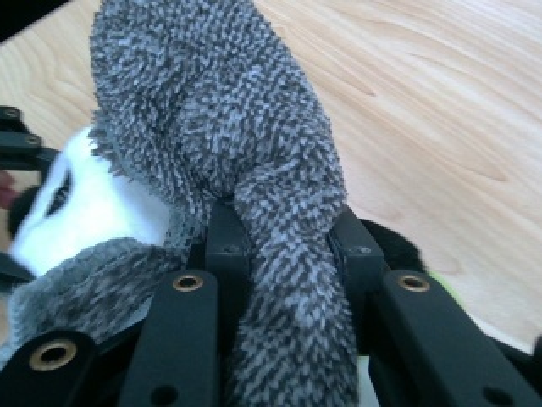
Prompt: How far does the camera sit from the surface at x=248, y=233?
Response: Its depth is about 8.5 centimetres.

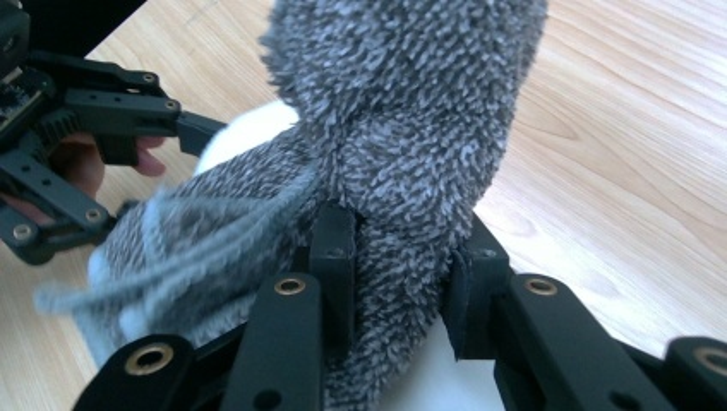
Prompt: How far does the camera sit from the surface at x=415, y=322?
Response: Its depth is about 8.8 centimetres.

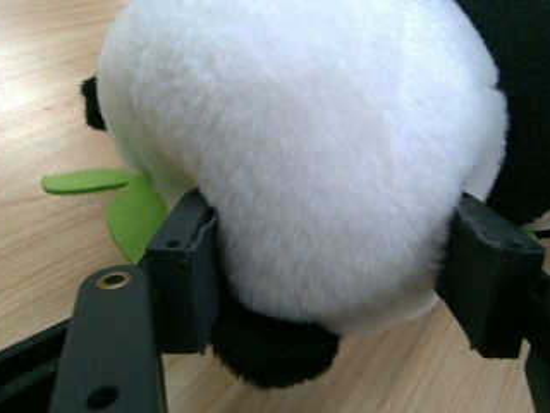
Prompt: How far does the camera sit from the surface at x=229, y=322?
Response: Its depth is about 9.4 centimetres.

